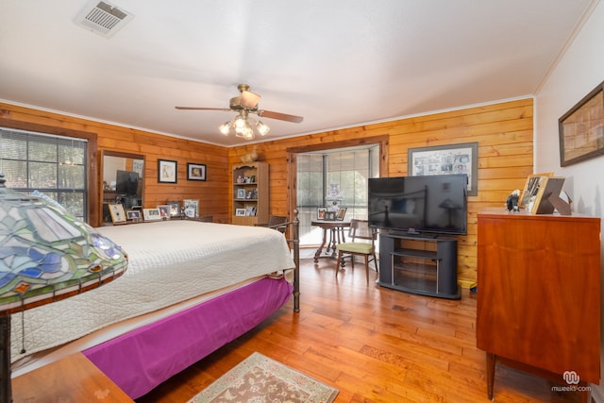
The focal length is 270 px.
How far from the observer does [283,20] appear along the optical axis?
5.47 ft

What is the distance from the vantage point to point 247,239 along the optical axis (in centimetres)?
220

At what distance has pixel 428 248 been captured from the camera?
3.49m

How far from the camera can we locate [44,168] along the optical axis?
3279mm

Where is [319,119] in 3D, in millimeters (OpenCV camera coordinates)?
(250, -1175, 3803)

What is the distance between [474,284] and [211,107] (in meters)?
3.84

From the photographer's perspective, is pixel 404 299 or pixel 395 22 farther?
pixel 404 299

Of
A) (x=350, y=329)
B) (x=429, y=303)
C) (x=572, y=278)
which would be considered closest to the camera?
(x=572, y=278)

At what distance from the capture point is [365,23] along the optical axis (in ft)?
5.58

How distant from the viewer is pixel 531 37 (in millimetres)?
1878

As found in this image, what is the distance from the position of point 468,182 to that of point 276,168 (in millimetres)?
3100

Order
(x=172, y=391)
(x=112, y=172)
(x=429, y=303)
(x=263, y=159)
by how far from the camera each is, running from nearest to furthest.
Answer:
(x=172, y=391)
(x=429, y=303)
(x=112, y=172)
(x=263, y=159)

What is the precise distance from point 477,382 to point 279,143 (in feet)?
13.9

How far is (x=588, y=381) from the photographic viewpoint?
1.31 meters

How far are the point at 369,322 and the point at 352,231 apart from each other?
1826mm

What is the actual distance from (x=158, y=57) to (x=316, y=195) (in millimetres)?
4344

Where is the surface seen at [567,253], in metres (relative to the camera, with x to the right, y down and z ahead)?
(1.33, 0.26, 1.33)

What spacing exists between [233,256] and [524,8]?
248cm

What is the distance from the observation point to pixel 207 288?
1.82 m

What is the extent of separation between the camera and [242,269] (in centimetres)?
209

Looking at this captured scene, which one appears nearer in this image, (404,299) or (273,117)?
(273,117)

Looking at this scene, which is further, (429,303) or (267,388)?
(429,303)

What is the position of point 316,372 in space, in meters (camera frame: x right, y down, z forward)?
(0.10, 1.16, 1.81)
